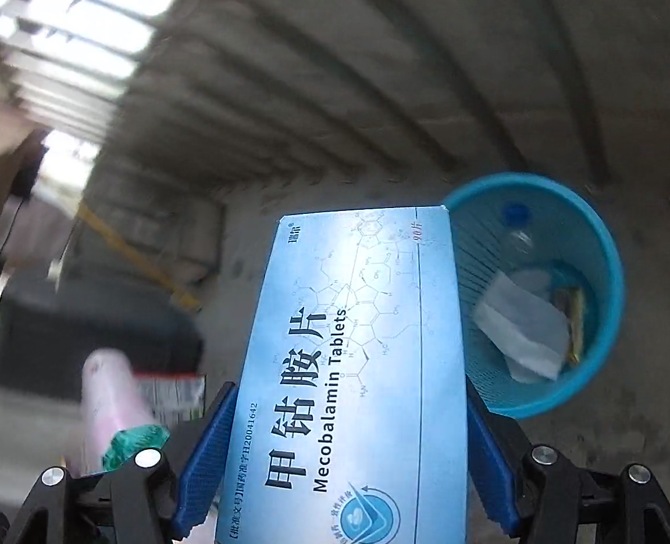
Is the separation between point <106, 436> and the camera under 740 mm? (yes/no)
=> yes
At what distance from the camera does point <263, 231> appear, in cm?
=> About 116.4 cm from the camera.
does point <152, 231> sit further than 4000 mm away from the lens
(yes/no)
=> no
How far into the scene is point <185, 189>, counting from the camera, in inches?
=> Maybe 67.3 in.
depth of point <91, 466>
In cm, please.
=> Estimated at 43.6 cm.
